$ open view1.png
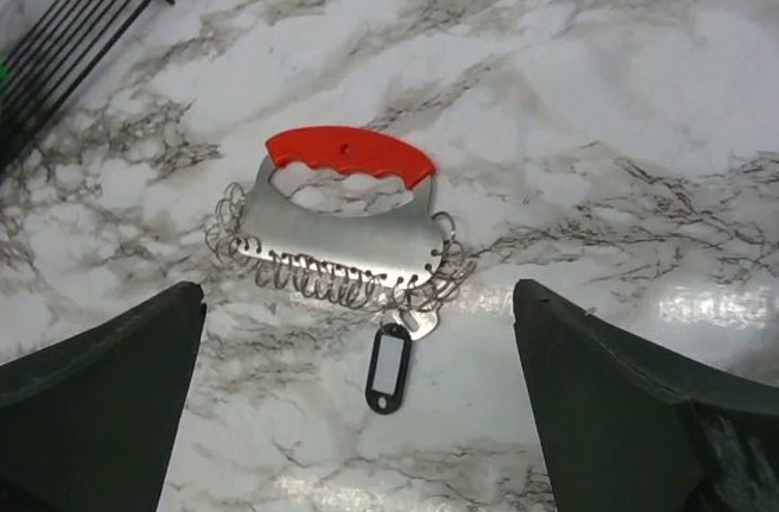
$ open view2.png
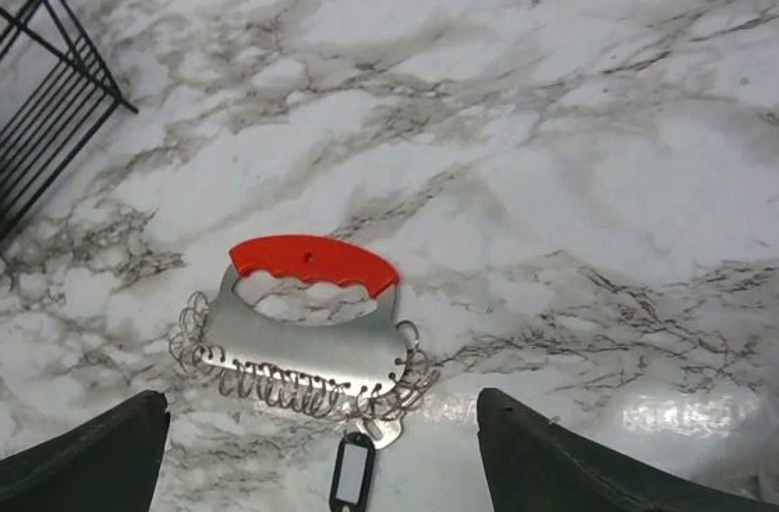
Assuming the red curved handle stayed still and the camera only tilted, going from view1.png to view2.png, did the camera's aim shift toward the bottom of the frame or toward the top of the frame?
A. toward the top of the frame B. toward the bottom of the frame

A

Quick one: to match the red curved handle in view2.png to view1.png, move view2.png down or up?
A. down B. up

B

